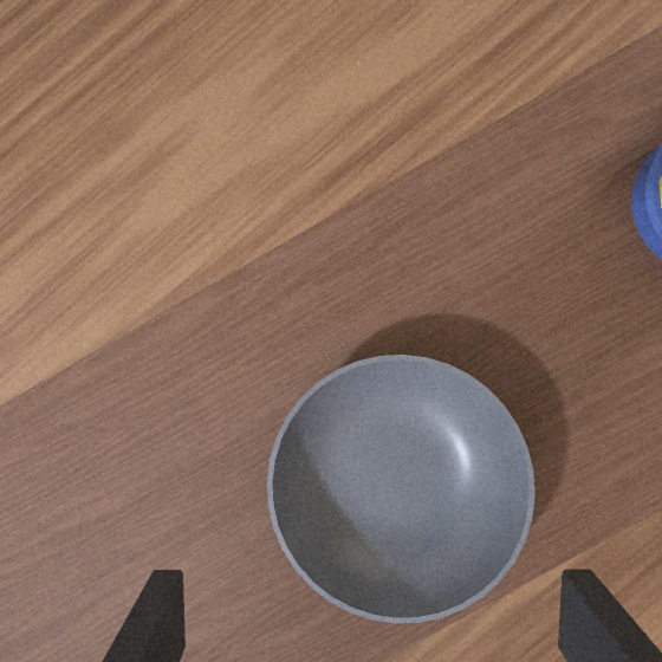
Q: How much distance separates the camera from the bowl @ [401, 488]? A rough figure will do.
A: Depth: 34 centimetres.
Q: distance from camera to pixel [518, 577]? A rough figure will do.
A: That's 34 centimetres.
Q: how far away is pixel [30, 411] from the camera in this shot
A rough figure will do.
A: It's roughly 36 centimetres from the lens.
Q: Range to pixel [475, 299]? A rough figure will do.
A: Close to 35 centimetres.
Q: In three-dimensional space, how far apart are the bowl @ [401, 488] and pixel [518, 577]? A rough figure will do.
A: ~9 centimetres
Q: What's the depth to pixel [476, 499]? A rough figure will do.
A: Somewhere near 33 centimetres.
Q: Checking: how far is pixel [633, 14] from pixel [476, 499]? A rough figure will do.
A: It comes to 31 centimetres.
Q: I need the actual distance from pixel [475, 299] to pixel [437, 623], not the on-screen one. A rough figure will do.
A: About 20 centimetres apart.
